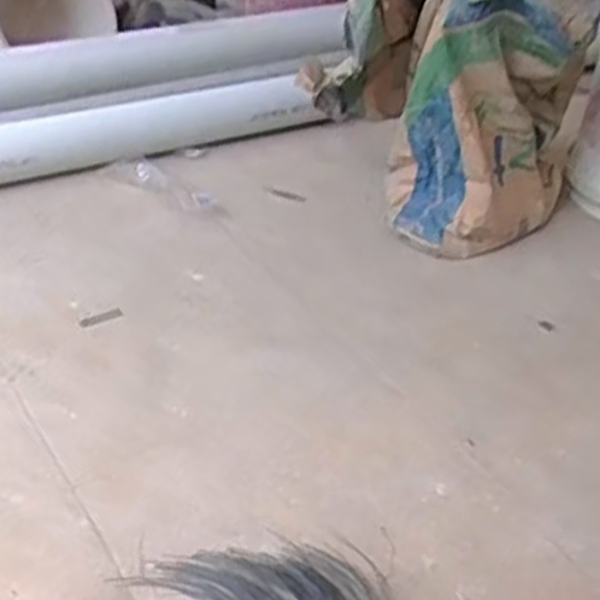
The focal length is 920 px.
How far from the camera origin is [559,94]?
121.3cm

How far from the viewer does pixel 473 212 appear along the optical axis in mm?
1272

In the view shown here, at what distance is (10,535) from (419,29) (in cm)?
80.3

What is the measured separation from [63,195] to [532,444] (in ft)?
2.631

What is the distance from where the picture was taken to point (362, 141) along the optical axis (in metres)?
1.493

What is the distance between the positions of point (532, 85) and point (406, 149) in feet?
0.651

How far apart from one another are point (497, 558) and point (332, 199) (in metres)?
0.631

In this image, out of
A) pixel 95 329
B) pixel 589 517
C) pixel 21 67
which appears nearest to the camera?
pixel 589 517

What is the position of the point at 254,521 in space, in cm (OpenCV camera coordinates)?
(-4.5, 21.8, 90.0)

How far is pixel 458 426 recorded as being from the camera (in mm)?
999

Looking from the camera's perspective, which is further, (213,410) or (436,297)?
(436,297)

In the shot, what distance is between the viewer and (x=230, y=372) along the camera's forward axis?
108.5cm

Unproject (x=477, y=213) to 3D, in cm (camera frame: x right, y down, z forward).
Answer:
(24.5, -11.9, 127.6)

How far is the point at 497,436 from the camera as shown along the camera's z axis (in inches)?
39.32

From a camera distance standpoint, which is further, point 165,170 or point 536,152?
point 165,170

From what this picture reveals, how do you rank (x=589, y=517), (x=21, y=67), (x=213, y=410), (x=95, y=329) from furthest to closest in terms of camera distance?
(x=21, y=67) → (x=95, y=329) → (x=213, y=410) → (x=589, y=517)

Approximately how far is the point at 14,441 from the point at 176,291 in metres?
0.302

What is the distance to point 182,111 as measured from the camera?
1.632 meters

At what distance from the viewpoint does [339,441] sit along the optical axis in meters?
0.982

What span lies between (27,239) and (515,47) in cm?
69.2

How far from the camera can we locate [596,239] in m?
1.362

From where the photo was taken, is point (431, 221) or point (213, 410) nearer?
point (213, 410)

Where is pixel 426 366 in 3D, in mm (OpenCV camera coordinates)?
(146, 77, 1058)
